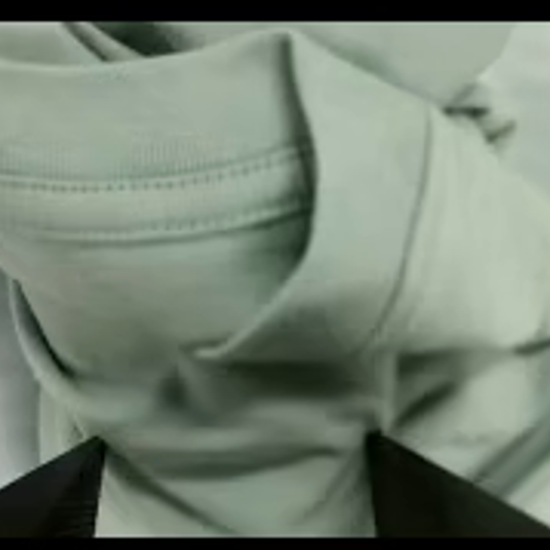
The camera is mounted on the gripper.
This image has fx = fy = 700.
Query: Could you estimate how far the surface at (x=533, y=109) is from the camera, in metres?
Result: Approximately 0.234 metres.
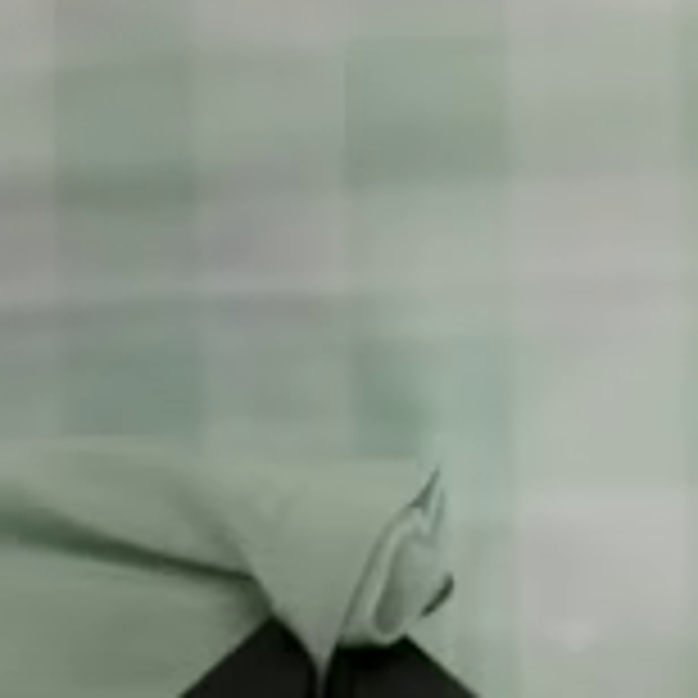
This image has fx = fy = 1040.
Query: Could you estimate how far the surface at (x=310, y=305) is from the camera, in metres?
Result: Approximately 0.262 metres.
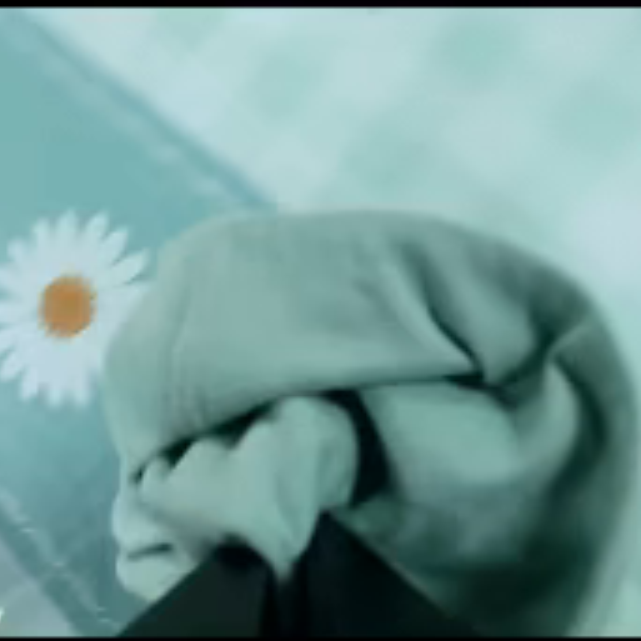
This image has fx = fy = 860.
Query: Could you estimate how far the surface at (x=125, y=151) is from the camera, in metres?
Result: Approximately 0.517 metres.
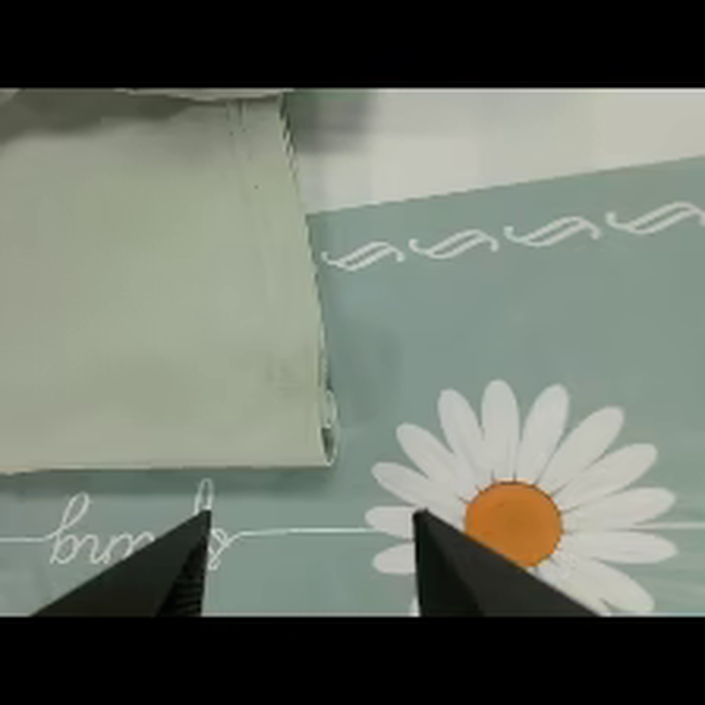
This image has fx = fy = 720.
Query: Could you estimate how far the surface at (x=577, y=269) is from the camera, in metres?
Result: Approximately 0.266 metres.
